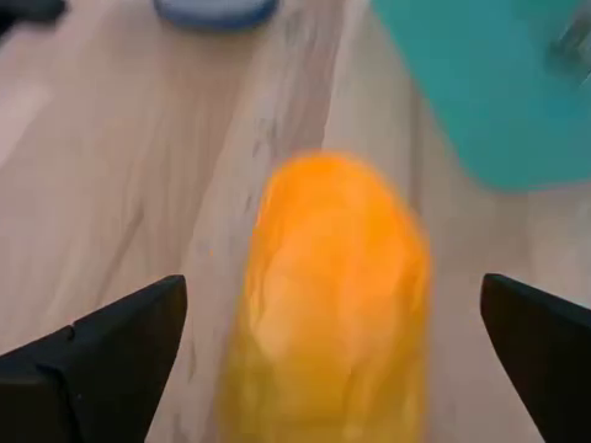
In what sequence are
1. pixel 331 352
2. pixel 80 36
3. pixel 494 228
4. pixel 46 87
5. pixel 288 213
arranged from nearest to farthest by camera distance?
pixel 331 352
pixel 288 213
pixel 494 228
pixel 46 87
pixel 80 36

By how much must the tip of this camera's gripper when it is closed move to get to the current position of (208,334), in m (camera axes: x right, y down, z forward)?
(-0.040, 0.020, 0.028)

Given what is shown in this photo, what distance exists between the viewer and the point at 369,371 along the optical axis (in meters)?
0.109

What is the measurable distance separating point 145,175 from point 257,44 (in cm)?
10.2

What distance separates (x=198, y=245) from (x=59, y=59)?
0.452 ft

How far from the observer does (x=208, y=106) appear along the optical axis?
194mm

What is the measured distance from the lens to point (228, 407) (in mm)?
119

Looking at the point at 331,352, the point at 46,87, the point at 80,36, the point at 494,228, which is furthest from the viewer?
the point at 80,36

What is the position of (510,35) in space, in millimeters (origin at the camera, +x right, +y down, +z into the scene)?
(128, -111, 236)

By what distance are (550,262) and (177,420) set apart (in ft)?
0.494

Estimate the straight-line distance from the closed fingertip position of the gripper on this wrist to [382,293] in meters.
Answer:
0.018

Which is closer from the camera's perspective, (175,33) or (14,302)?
(14,302)

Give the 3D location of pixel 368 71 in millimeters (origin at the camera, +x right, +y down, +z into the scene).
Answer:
(39, -80, 214)

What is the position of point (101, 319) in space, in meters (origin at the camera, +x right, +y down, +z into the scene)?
(-0.038, 0.019, 0.076)

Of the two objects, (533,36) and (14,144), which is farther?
(533,36)

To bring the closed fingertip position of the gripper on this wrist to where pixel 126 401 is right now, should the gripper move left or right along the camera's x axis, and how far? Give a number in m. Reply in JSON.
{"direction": "left", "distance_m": 0.043}

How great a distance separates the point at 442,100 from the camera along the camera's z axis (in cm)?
20.1

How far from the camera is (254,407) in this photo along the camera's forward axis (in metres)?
0.108

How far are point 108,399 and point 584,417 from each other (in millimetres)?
87

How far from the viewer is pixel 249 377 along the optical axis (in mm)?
111

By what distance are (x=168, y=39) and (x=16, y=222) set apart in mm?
125

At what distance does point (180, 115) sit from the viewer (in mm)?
190

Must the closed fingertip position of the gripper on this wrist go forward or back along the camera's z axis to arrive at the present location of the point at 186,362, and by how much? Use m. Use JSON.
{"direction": "forward", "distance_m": 0.022}

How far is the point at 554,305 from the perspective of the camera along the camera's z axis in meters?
0.082

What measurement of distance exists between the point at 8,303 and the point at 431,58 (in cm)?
22.7

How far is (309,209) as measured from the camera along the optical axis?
133mm

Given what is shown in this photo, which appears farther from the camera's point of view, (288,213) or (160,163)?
(160,163)
